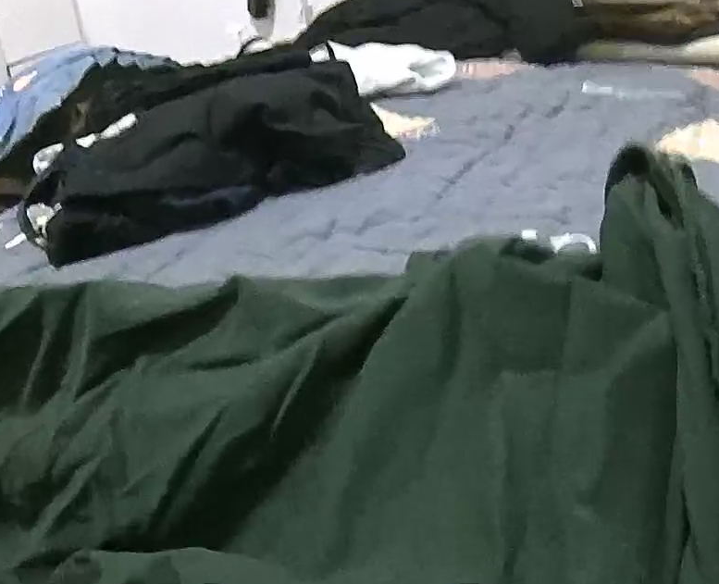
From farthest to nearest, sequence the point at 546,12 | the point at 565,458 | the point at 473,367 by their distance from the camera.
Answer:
the point at 546,12
the point at 473,367
the point at 565,458

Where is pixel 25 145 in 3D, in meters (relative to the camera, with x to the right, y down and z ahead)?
(-0.588, -0.288, 1.127)

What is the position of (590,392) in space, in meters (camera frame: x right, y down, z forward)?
(0.074, 0.030, 0.210)

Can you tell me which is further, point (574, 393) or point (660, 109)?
point (660, 109)

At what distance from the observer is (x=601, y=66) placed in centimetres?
127.5

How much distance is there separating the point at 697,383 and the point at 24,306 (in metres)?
0.238

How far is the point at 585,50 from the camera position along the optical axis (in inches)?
53.05

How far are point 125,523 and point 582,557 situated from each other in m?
0.148

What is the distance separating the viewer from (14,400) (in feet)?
0.813

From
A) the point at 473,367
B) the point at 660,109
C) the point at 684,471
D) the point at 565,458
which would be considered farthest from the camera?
the point at 660,109

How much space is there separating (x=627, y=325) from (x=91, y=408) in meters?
0.191

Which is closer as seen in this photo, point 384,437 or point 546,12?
point 384,437

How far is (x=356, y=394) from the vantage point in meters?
0.234

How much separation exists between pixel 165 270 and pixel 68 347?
0.314 metres

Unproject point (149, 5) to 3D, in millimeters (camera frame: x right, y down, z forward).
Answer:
(-714, -1044, 2223)

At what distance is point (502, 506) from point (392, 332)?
0.074 m

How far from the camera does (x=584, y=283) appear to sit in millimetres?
240

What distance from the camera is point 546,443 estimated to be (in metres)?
0.211

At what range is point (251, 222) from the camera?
2.093ft

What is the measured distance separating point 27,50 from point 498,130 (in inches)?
77.14

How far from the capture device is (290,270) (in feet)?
1.719

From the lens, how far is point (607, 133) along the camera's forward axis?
2.715 feet

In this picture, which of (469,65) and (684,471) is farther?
(469,65)
